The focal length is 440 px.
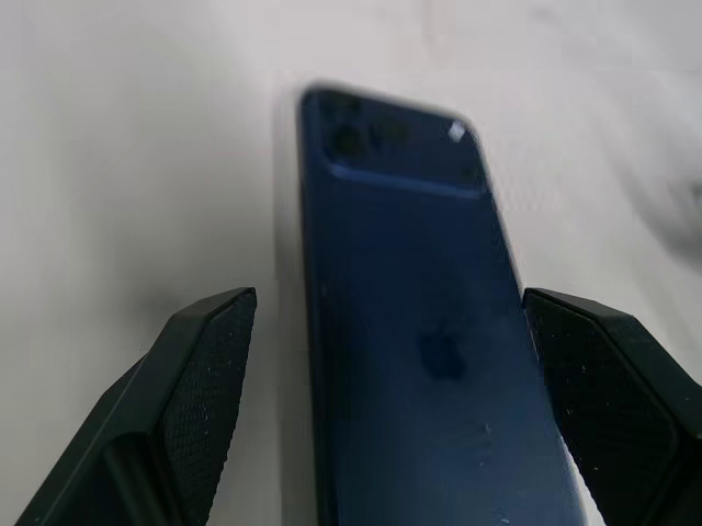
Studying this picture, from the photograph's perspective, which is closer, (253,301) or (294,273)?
(253,301)

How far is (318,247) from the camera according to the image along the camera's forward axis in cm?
12.9

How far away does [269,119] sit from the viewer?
151mm

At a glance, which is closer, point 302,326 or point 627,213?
point 302,326

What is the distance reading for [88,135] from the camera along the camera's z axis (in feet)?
0.41

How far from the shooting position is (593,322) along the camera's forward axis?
7.5 cm

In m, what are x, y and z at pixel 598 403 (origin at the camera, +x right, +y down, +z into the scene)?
(0.042, 0.023, 0.073)

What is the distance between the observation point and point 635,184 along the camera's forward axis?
8.98 inches

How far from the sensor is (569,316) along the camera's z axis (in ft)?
0.27

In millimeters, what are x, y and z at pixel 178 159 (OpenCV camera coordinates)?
(-53, -33, 132)

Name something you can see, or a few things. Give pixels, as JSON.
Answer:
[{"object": "phone", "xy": [422, 330]}]

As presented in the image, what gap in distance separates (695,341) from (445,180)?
13.7 centimetres

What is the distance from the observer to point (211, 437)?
0.239ft

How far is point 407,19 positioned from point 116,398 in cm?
22.0

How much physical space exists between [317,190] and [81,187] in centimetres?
6.7

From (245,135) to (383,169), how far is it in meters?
0.05

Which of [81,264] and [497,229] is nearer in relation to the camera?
[81,264]

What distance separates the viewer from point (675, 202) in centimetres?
23.4
